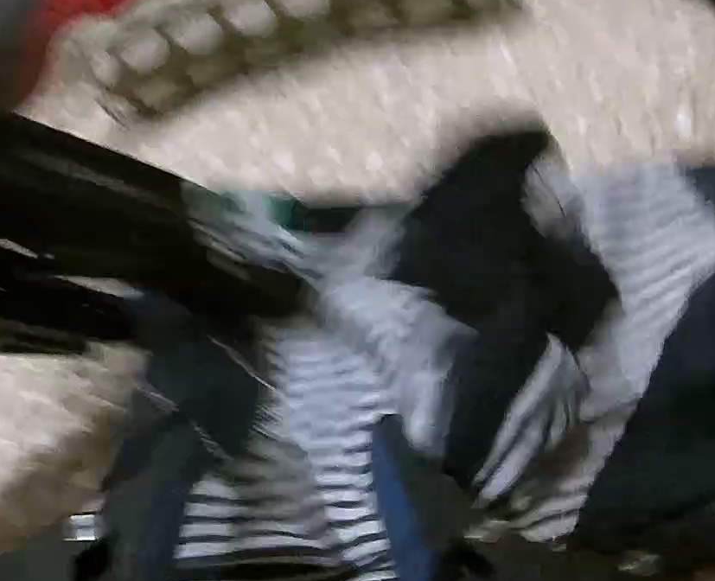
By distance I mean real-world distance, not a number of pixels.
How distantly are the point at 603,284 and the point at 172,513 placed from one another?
12.7cm

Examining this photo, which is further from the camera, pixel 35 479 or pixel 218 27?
pixel 218 27

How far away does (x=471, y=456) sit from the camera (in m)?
0.123

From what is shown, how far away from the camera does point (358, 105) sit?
352 mm

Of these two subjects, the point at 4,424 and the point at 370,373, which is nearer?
the point at 370,373

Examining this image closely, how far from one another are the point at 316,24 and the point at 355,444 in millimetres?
396

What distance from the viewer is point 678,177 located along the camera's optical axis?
167 mm

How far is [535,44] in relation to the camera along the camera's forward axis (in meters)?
0.352

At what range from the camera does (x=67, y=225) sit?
11.2 cm

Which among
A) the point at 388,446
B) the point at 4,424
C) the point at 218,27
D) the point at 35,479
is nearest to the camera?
the point at 388,446

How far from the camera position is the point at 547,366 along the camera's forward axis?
12.8 cm

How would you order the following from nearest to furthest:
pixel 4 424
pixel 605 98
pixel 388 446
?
pixel 388 446
pixel 4 424
pixel 605 98

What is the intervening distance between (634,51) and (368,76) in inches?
7.92

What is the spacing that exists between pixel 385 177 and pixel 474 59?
162mm

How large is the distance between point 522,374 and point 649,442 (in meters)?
0.039

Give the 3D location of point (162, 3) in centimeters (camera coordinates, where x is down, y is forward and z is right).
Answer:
(-27.2, 42.4, -17.5)

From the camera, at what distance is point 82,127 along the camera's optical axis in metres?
0.548

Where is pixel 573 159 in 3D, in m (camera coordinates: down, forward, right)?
(-0.061, 0.234, 0.104)

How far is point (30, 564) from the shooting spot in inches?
2.34

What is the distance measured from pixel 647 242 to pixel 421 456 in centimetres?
10.5

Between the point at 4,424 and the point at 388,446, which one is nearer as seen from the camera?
the point at 388,446

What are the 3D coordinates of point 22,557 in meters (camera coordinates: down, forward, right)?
(0.041, 0.061, -0.049)

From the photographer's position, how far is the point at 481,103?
306 mm
